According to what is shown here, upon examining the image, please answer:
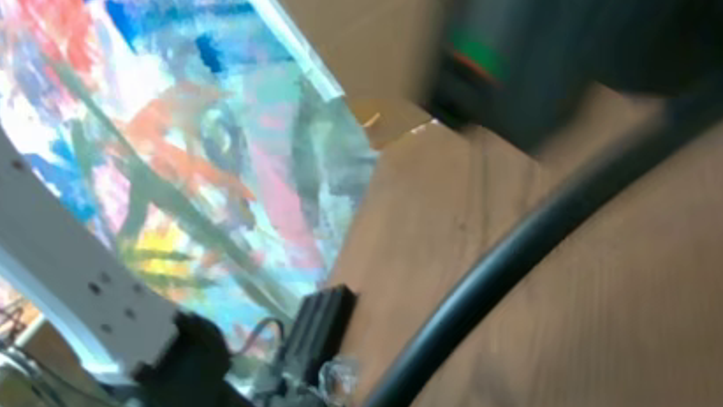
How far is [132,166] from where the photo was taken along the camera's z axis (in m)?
1.141

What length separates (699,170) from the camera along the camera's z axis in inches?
18.06

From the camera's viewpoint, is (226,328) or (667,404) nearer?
(667,404)

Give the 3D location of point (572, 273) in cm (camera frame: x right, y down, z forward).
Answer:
(16.5, 5.6, 45.2)

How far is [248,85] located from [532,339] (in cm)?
67.2

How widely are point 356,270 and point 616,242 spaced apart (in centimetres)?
30.0

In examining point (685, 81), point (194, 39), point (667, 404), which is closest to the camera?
point (685, 81)

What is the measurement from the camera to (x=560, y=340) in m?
0.407

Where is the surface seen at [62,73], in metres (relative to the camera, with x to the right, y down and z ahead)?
(-0.553, -0.240, 1.044)

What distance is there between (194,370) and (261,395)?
0.114 meters

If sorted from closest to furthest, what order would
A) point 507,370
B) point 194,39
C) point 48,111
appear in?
1. point 507,370
2. point 194,39
3. point 48,111

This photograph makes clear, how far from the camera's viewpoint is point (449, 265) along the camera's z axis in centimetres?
56.2

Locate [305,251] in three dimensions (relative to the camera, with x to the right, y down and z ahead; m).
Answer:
(-0.113, 0.095, 1.131)

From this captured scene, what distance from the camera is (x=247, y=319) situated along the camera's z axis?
1337mm

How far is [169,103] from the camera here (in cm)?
101.3

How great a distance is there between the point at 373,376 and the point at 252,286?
78.9cm

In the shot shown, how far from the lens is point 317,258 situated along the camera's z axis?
1.135 meters

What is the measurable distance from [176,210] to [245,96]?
0.350 m

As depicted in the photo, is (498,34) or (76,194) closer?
(498,34)

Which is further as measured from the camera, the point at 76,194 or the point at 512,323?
the point at 76,194

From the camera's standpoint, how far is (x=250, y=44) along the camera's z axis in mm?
897

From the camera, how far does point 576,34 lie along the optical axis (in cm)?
7.6

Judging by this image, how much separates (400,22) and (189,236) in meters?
0.674
